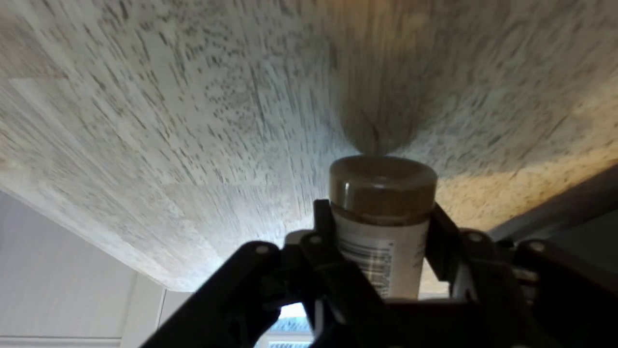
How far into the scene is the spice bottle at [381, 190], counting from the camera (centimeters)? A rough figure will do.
13 centimeters
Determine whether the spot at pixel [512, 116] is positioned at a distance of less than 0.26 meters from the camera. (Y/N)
Y
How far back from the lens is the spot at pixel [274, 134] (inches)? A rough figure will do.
6 inches
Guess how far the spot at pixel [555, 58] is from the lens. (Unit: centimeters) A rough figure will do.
12 centimeters
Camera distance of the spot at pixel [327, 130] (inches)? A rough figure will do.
6 inches
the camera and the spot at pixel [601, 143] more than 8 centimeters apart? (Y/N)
Y
